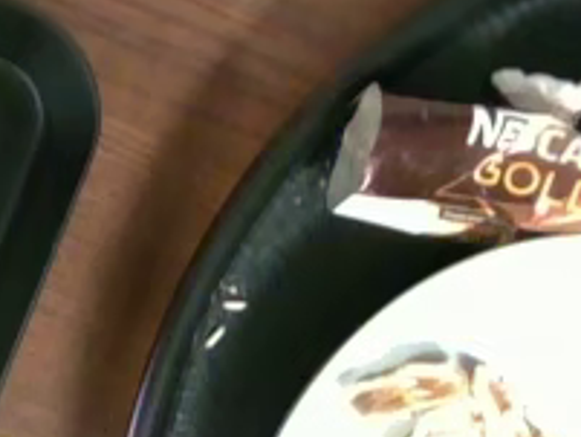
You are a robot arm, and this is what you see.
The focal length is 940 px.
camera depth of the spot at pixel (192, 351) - 25.3cm
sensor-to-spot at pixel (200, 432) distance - 26.0cm
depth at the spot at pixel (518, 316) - 28.5cm
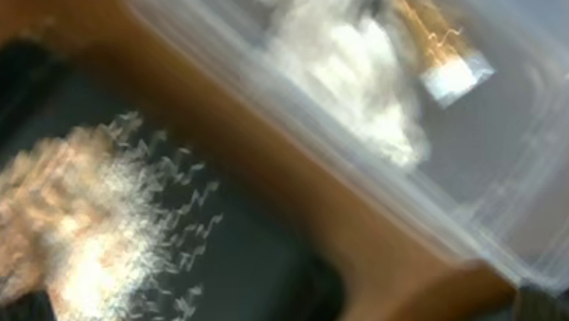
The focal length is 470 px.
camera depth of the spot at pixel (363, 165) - 34.0cm
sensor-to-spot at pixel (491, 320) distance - 34.6cm
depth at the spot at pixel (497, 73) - 35.5cm
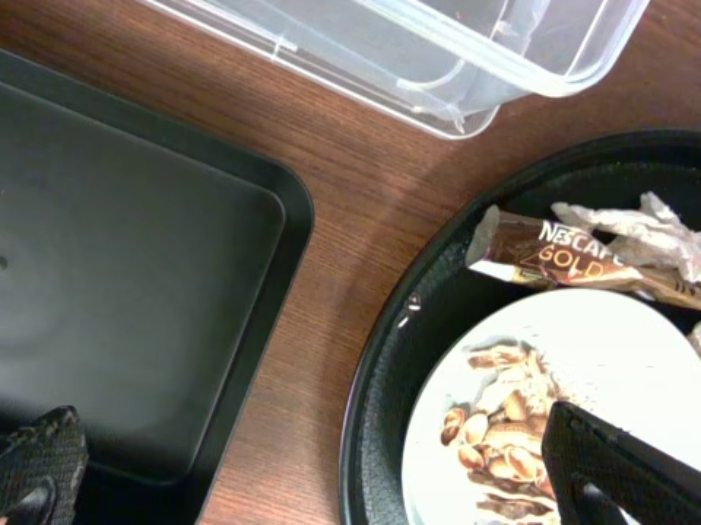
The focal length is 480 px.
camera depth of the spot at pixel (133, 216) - 23.3cm
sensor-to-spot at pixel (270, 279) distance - 24.7cm
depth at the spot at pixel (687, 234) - 25.3cm
